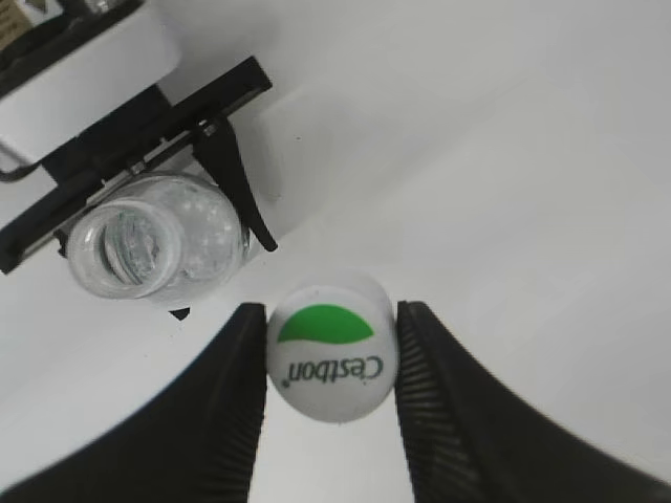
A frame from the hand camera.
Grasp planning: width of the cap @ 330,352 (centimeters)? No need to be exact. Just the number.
3
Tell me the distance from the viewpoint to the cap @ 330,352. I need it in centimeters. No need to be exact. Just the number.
10
